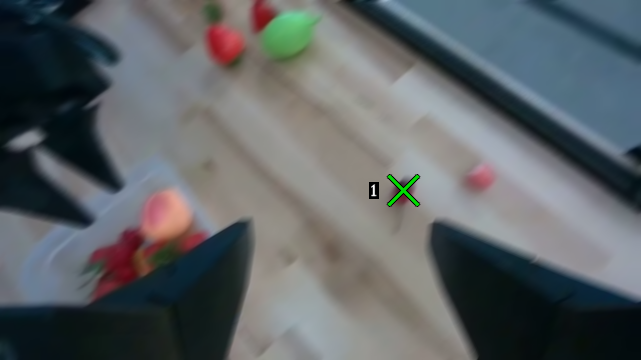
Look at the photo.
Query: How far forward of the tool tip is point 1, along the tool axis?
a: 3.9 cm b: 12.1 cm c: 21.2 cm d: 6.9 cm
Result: c
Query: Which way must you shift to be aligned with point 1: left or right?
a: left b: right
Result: b
